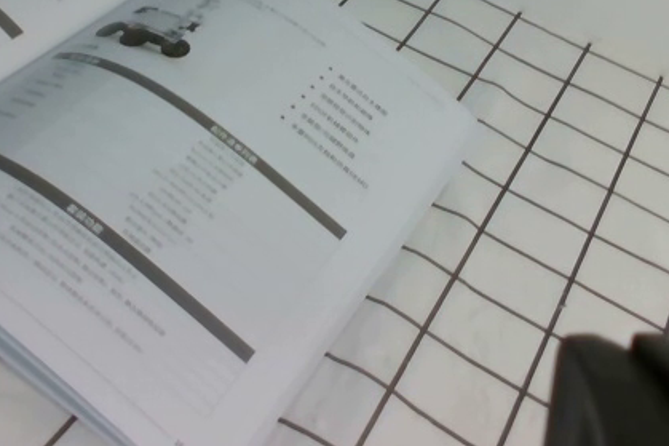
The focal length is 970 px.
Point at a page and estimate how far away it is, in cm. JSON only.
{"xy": [171, 207], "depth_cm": 42.2}
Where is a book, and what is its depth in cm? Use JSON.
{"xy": [79, 157], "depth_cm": 42.6}
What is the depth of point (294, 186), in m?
0.456
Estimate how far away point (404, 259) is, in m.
0.457
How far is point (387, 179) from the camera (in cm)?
48.2
